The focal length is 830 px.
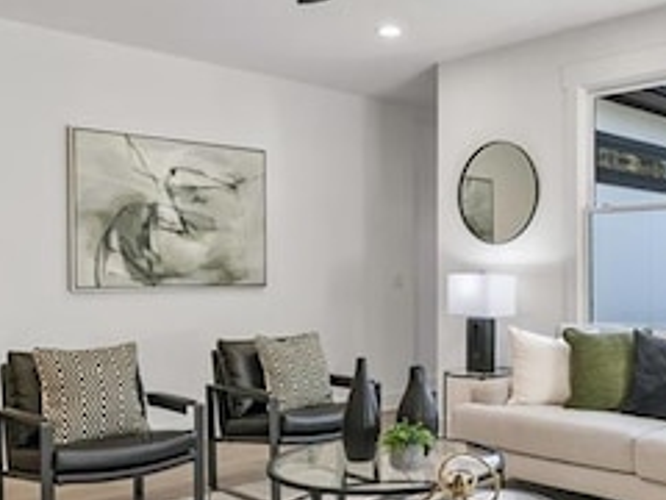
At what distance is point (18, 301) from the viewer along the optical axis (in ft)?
17.6

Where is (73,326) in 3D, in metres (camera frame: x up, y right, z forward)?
(-0.48, -1.56, 5.58)

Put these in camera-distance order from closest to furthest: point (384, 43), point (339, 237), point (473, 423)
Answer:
point (473, 423), point (384, 43), point (339, 237)

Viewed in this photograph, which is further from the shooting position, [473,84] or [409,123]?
[409,123]

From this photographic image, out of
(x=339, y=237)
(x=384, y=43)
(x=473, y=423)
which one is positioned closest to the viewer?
(x=473, y=423)

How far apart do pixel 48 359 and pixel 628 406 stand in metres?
2.74

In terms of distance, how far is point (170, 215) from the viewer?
594cm

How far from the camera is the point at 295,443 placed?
4400 mm

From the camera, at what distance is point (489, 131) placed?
560 centimetres

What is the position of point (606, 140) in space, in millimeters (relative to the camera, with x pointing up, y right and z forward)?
(686, 1713, 4998)

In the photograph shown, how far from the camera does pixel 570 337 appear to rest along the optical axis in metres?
4.36

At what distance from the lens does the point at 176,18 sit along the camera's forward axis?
5158 millimetres

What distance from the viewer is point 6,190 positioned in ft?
17.6

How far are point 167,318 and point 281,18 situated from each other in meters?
2.19

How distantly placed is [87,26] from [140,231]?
1305 millimetres

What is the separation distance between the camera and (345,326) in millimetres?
6836

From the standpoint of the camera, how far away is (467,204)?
18.9ft

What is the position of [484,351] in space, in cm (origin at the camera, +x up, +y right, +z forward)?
(-64, 97, 515)

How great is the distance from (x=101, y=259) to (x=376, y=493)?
3.35 m

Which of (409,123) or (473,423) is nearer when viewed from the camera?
(473,423)

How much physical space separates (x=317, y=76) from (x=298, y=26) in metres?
1.21

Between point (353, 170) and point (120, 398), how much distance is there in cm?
333
